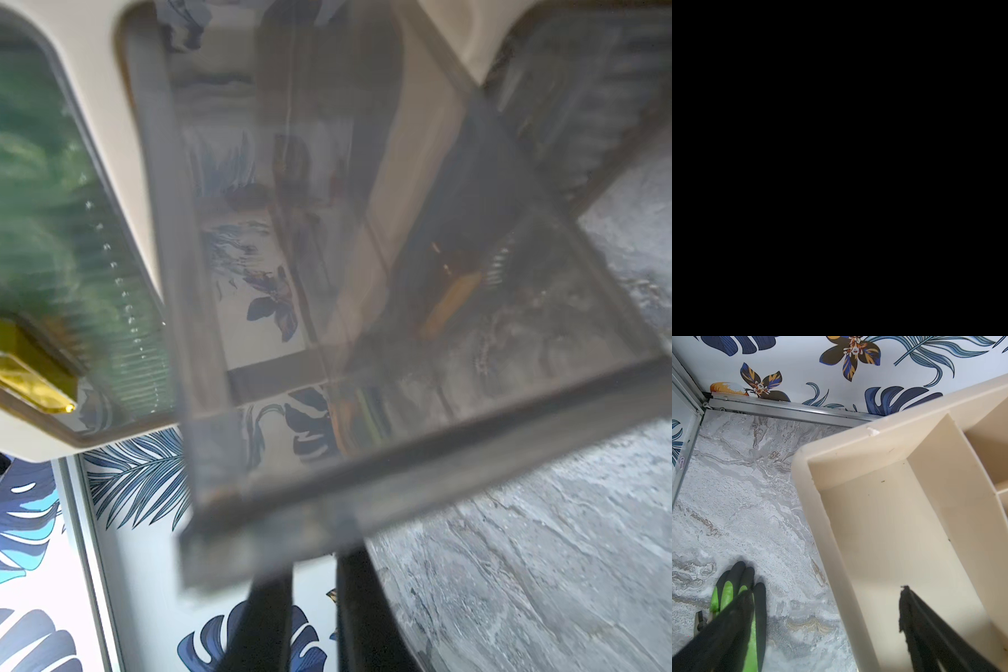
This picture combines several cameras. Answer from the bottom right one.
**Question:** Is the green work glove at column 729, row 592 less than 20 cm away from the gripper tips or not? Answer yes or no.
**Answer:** No.

